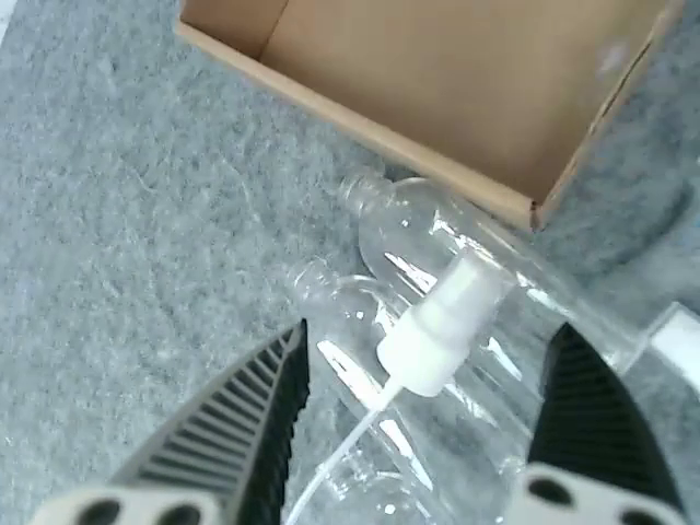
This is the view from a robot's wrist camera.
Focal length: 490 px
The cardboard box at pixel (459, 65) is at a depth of 18.9 centimeters.
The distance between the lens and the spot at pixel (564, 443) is 8.4 centimeters.
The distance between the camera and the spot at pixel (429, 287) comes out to 19.2 centimeters.
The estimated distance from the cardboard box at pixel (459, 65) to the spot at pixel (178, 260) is 15.5 centimeters.
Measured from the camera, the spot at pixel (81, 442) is 26.4 centimeters away.
